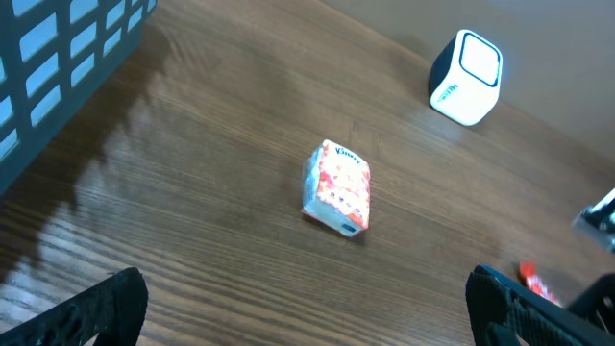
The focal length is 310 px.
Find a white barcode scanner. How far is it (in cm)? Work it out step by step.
Location: (466, 68)
Edges: (437, 59), (497, 99)
Apparent size = √((497 - 437)² + (99 - 59)²) = 72 px
Real size ≈ 11.4 cm
Distance = focal length · real size / apparent size = 310 · 11.4 / 72 = 49.1 cm
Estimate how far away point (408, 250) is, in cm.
29.1
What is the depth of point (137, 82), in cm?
27.2
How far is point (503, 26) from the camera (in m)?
0.532
